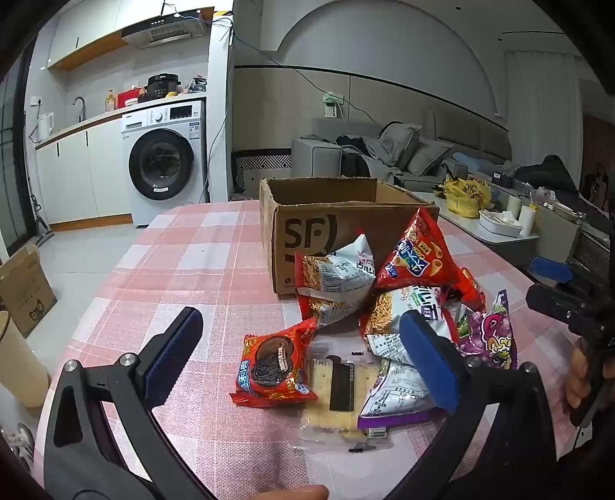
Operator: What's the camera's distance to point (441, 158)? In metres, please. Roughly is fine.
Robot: ~2.1 meters.
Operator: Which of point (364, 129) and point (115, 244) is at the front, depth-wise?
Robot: Point (115, 244).
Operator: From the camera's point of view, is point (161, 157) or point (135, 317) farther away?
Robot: Point (161, 157).
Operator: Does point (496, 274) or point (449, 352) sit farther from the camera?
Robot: Point (496, 274).
